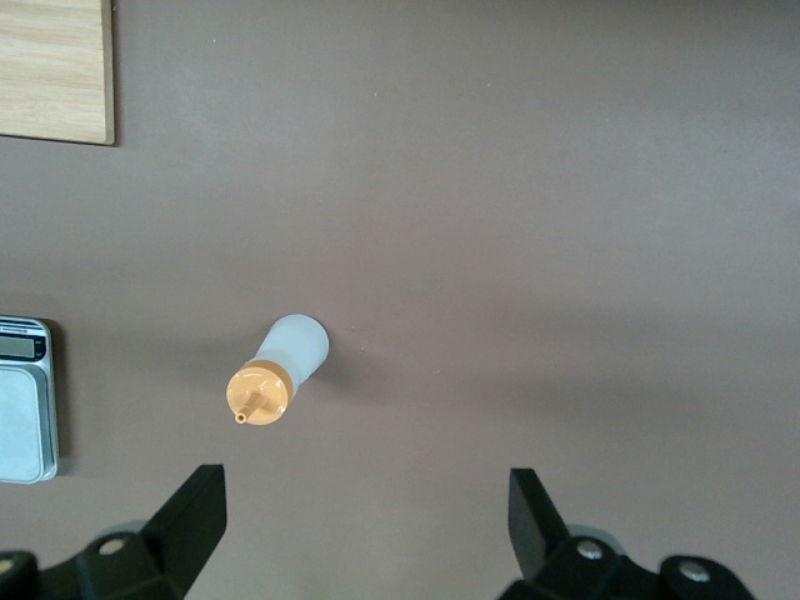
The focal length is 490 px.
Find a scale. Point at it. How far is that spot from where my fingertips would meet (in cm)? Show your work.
Where the fingertips would meet: pixel (371, 478), depth ≈ 16.4 cm
Scale: pixel (29, 431), depth ≈ 55.6 cm
Ahead = object depth - fingertip depth = 55.6 - 16.4 = 39.2 cm
Right of the fingertips ≈ -42.3 cm
Down from the fingertips ≈ 9.1 cm
Total distance = sqrt(ahead^2 + right^2 + down^2) = sqrt(39.2^2 + (-42.3)^2 + 9.1^2) = 58.4 cm
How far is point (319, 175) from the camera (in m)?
0.523
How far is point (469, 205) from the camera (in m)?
0.526
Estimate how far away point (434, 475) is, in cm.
59.4
